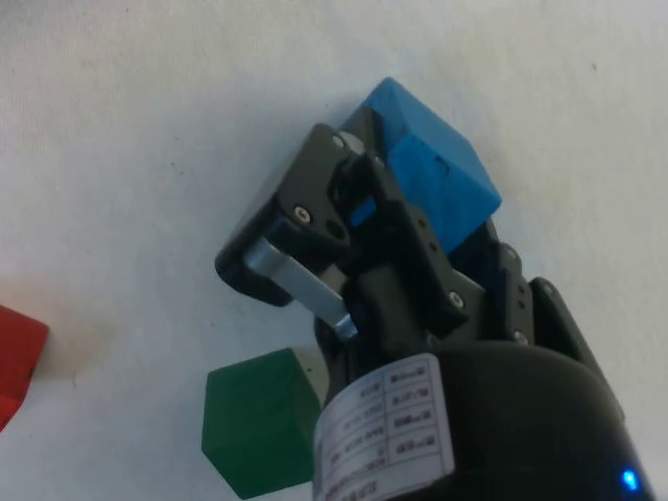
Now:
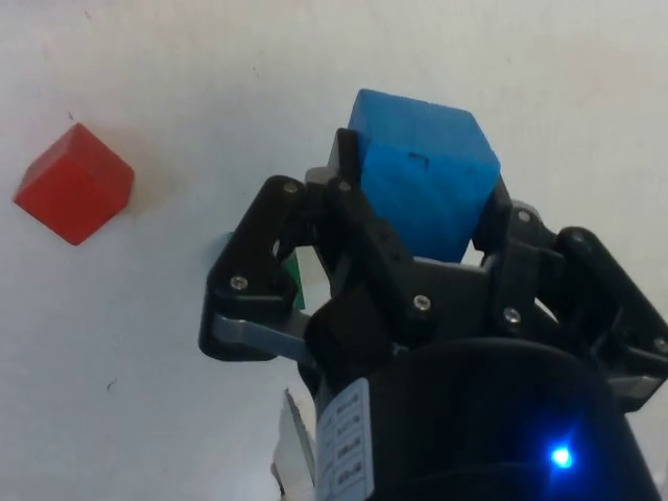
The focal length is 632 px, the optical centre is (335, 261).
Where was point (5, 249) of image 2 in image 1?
out of view
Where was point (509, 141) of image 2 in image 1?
[614, 185]
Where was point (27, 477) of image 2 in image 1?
out of view
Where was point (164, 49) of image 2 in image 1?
[24, 165]
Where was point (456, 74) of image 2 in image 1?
[505, 105]
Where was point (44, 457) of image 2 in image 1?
out of view
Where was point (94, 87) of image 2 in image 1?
out of view
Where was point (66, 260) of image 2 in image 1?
[5, 437]
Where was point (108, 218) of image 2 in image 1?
[2, 424]
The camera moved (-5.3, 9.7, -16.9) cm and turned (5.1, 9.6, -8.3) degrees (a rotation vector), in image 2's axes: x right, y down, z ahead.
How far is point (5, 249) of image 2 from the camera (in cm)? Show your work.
In image 1: out of view, so can't triangulate
Depth ≈ 47.1 cm
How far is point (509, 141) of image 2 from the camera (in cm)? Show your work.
In image 1: (614, 185)
Lens distortion: small
With the camera's turn undone = (614, 185) rotated by (-5.1, -9.6, 8.3) degrees = (498, 275)
Shift in y = 275 − 141 = 134 px
Pixels from centre = 275 − 261 = 14 px
Depth = (focal length × move down − pixels from centre × move ahead) / shift = (632 × 9.7 − 14 × (-16.9)) / 134 = (6130.4 − (-236.6)) / 134 = 6367 / 134 = 47.5 cm
